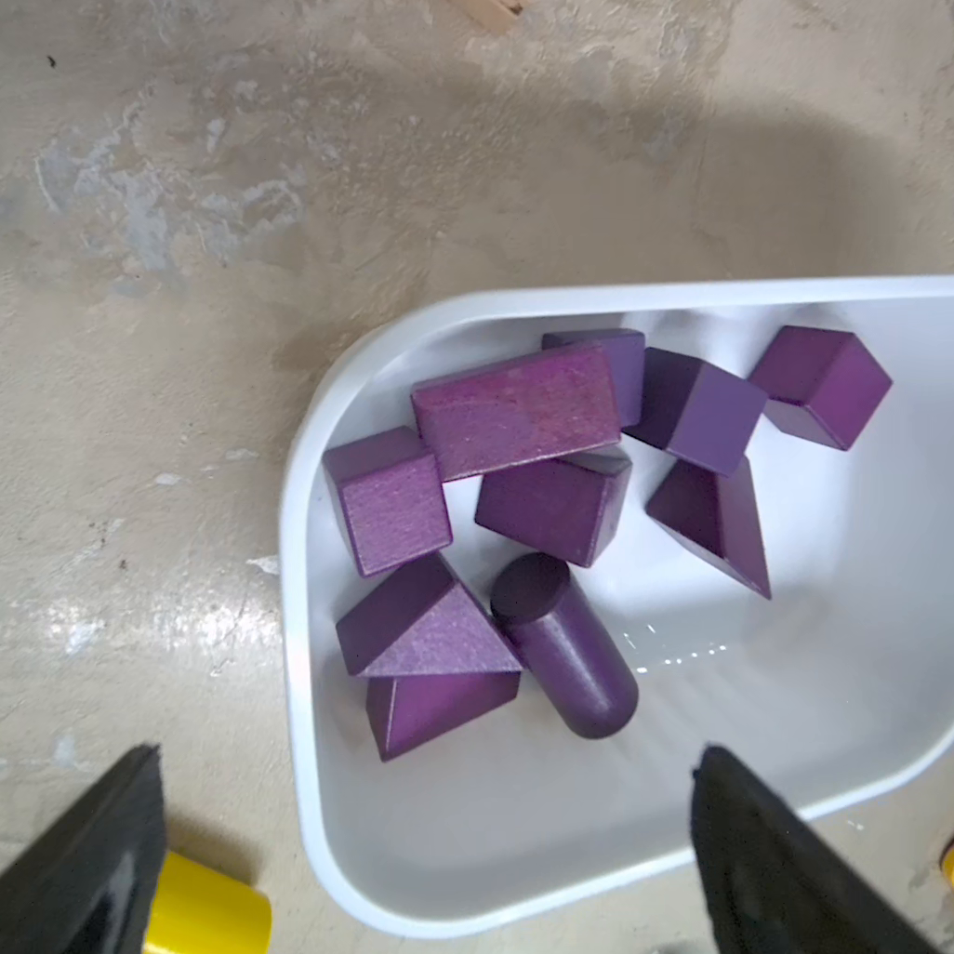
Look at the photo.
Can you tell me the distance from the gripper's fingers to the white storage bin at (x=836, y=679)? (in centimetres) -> 23.1
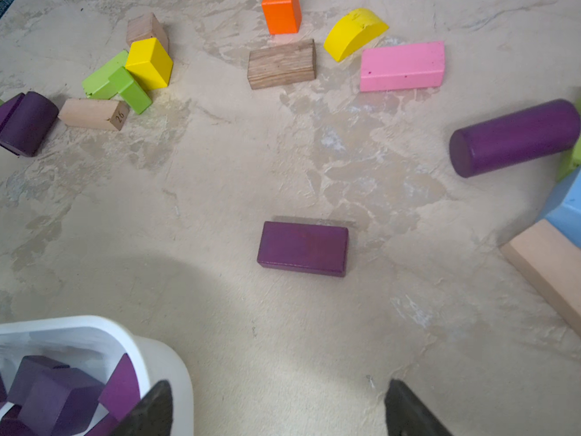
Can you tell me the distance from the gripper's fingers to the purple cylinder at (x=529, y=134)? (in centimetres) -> 19.8
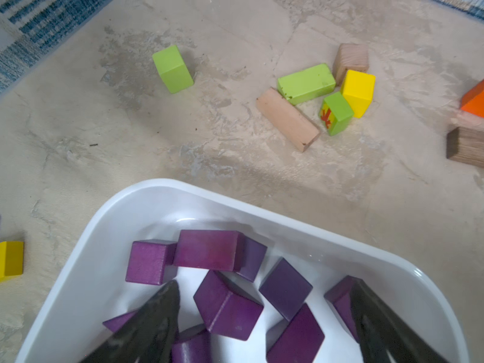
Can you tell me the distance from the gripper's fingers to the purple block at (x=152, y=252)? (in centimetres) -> 12.0
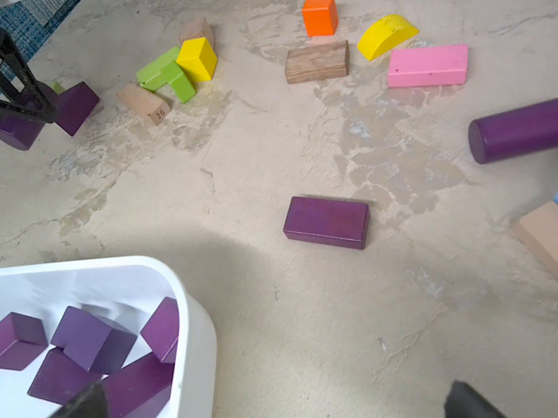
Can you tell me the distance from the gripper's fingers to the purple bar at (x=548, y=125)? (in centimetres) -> 23.8
